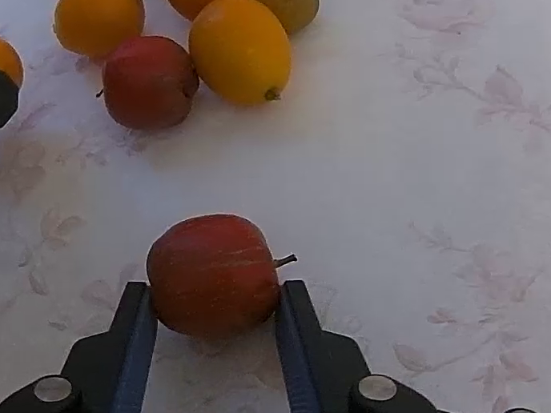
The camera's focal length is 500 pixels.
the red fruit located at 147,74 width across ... 3 cm
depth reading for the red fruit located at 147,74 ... 15 cm
